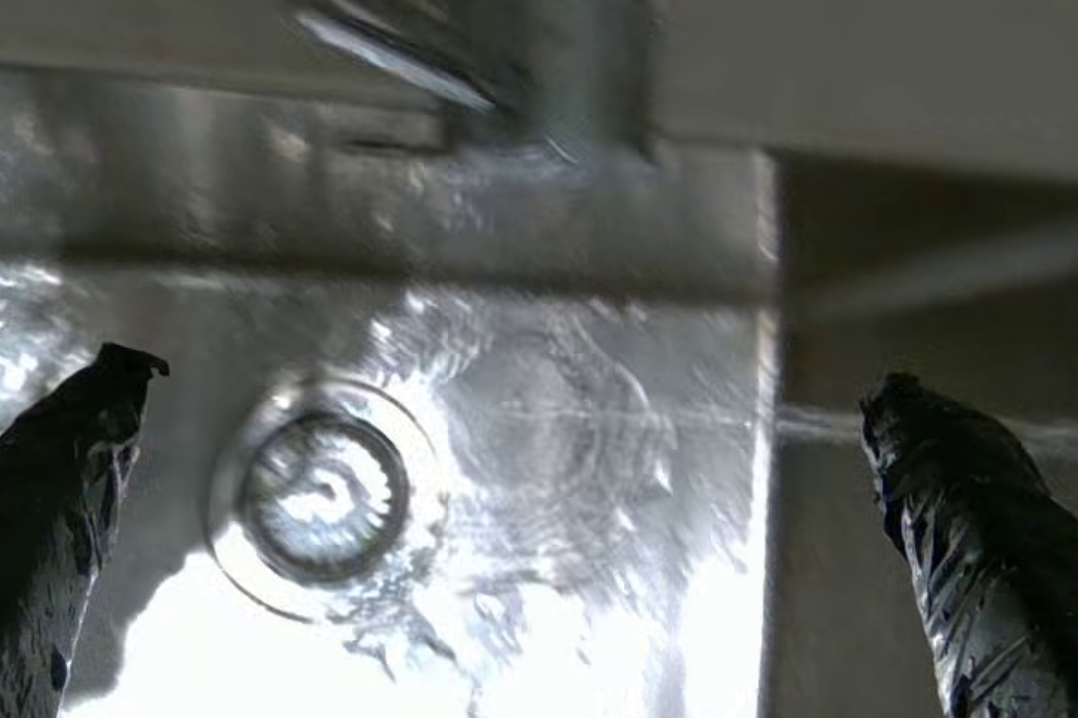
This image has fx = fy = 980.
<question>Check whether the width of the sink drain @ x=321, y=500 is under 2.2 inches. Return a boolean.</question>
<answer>false</answer>
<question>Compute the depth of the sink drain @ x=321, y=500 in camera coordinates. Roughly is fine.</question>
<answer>18 inches</answer>
